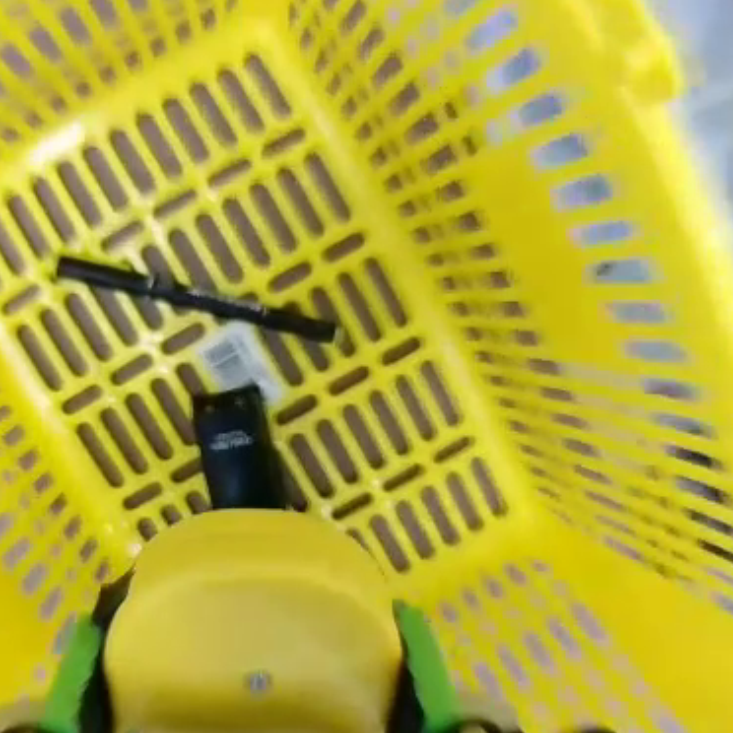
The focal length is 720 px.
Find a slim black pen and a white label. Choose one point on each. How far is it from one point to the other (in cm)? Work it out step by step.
Slim black pen: at (192, 302), depth ≈ 30.6 cm
White label: at (235, 357), depth ≈ 31.6 cm
Gap across the image ≈ 3.0 cm
Depth gap = 31.6 − 30.6 = 1.0 cm
Distance = √(gap across the image² + depth gap²) = √(3.0² + 1.0²) = 3.2 cm
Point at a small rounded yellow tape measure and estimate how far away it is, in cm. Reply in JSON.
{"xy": [251, 645], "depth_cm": 11.8}
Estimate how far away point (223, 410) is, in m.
0.29
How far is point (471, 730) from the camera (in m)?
0.10
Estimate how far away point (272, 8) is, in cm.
26.8
